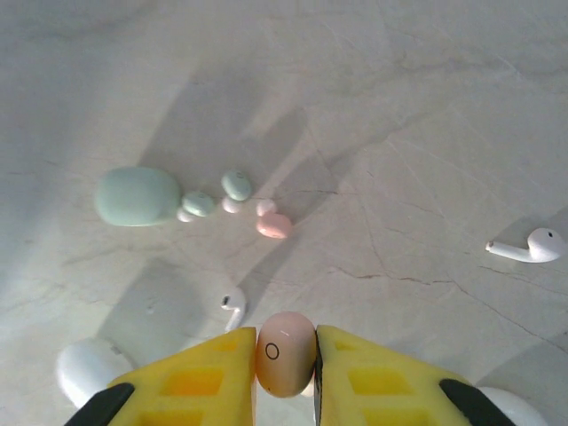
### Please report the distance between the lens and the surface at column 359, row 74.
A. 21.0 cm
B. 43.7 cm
A.

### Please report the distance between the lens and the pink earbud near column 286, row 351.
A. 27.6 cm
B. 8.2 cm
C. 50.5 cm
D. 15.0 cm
B.

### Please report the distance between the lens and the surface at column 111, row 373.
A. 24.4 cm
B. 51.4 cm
A.

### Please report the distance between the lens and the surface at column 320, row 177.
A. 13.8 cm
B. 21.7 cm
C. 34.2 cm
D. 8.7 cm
B.

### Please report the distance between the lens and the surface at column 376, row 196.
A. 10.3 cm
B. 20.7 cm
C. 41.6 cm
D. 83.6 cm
B.

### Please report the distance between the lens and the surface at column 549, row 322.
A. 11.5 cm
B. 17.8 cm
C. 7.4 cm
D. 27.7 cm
B.

